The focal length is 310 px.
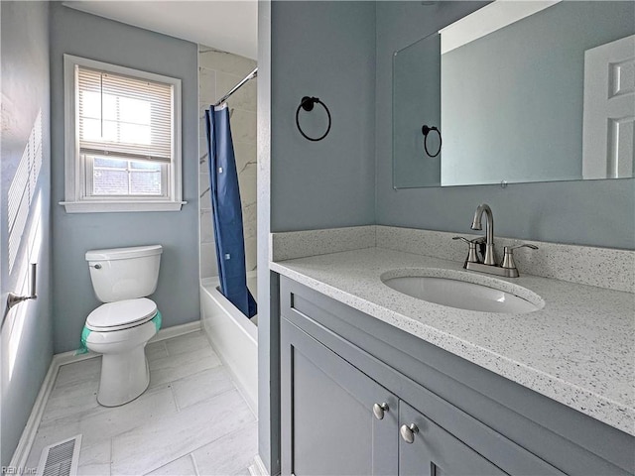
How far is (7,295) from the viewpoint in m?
1.15

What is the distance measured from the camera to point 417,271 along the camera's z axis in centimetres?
109

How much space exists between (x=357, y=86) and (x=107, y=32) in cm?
203

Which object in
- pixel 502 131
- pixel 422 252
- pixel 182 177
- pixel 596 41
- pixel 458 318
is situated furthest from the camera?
pixel 182 177

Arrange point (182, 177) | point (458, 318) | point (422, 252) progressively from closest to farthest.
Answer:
point (458, 318) → point (422, 252) → point (182, 177)

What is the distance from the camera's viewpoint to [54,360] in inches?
82.6

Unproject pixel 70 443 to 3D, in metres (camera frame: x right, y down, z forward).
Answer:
(-1.17, 0.98, 1.46)

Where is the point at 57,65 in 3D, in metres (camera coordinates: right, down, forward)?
(-1.74, -1.15, 2.04)

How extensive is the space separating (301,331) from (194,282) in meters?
1.91

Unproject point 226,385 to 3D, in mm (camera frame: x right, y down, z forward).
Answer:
(-572, 929, 1933)

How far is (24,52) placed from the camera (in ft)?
4.71

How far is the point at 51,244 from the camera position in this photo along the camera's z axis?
205cm

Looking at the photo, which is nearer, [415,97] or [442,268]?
[442,268]

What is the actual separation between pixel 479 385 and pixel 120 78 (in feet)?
9.40

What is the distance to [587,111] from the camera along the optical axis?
895 mm

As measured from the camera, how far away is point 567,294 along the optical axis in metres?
0.79

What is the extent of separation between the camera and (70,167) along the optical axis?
83.2 inches

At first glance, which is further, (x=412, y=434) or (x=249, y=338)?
(x=249, y=338)

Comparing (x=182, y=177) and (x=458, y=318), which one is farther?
(x=182, y=177)

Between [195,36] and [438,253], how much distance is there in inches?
98.5

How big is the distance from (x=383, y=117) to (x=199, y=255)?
1.93 metres

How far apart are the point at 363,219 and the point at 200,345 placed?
1.76m

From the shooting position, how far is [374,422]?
76cm
